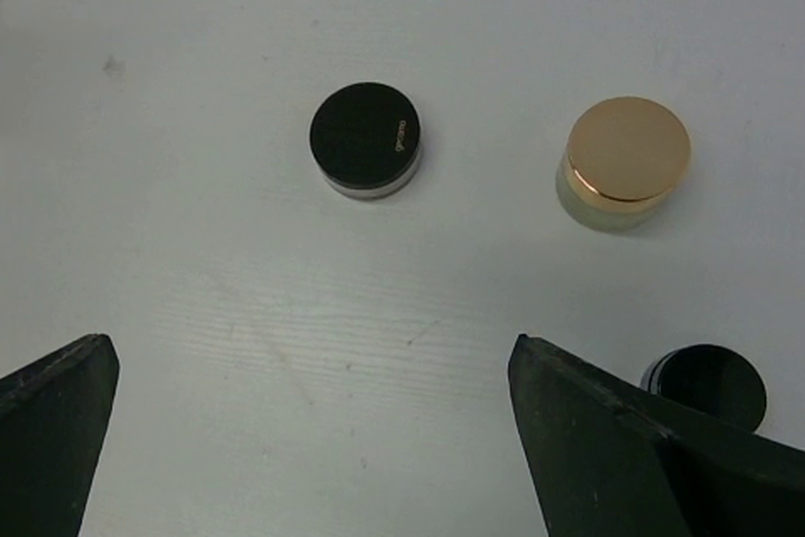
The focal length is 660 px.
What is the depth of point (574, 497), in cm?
11.0
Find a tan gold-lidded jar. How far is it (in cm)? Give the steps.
Position in the image: (628, 146)
Edges: (602, 229), (645, 100)
Apparent size = √((645 - 602)² + (229 - 100)²) = 136 px
Real size ≈ 6.5 cm
Distance from the camera = focal length · real size / apparent size = 660 · 6.5 / 136 = 31.5 cm
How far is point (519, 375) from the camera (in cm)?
14.1
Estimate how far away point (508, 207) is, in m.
0.362
